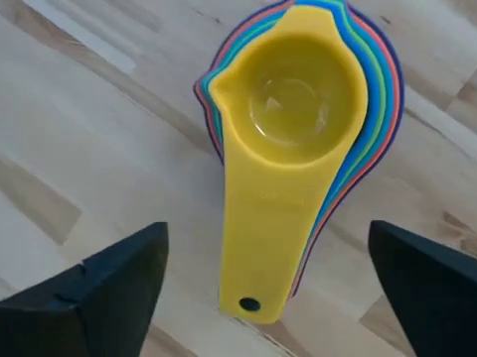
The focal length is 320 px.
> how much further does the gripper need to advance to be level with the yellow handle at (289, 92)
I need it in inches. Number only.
1.6
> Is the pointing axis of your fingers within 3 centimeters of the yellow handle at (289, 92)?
No
